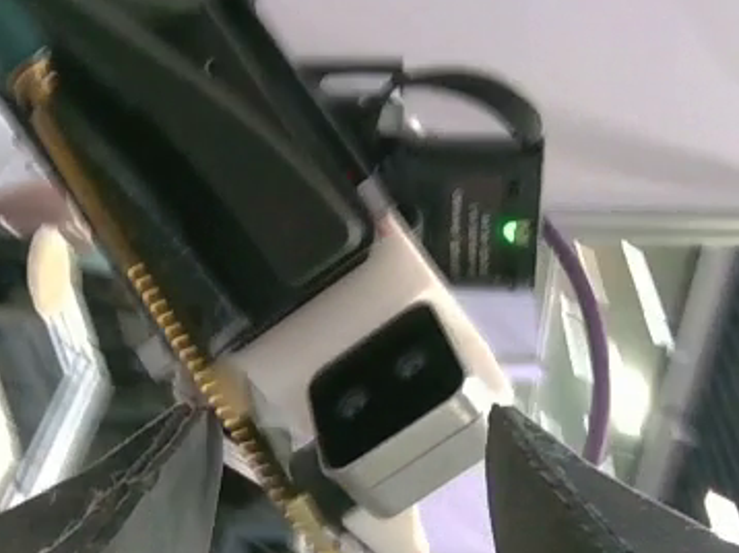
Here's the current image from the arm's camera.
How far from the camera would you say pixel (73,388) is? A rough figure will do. 985 mm
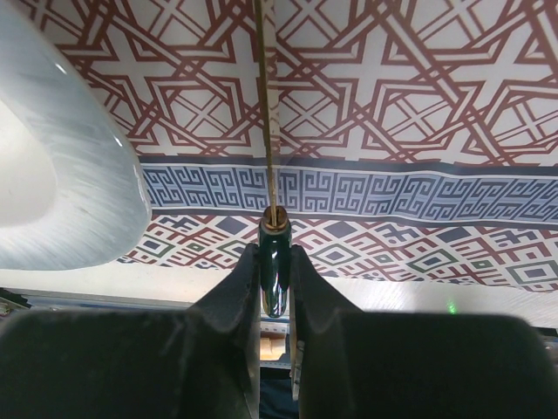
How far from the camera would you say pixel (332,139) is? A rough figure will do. 130 mm
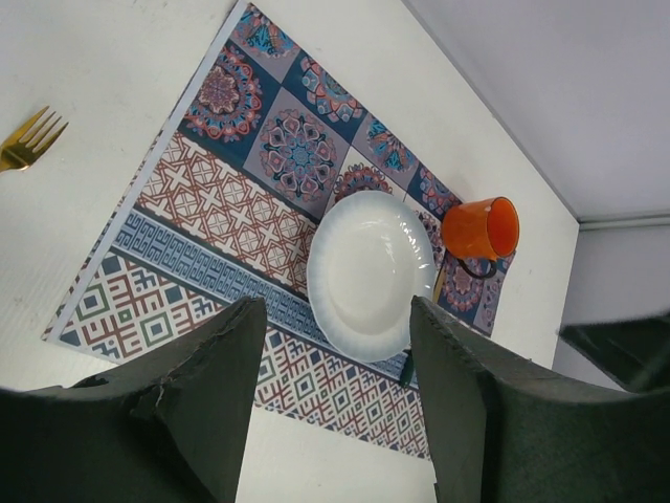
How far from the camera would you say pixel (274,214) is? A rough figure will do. 466 mm
